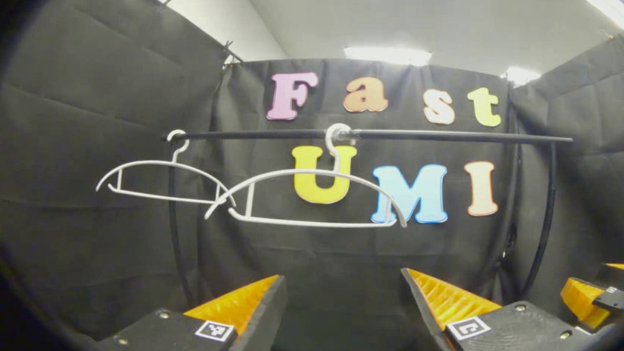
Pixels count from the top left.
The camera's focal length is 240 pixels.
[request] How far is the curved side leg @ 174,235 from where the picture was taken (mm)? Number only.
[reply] 607
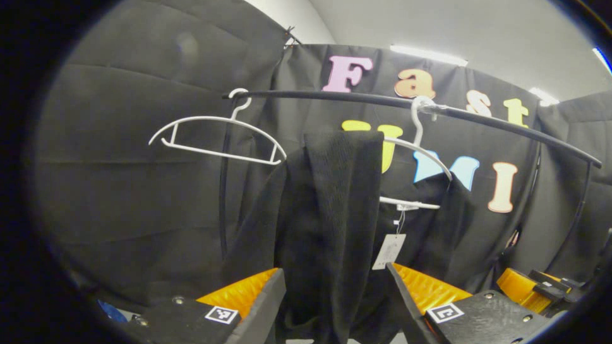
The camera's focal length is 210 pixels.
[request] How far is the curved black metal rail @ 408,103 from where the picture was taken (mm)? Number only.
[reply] 305
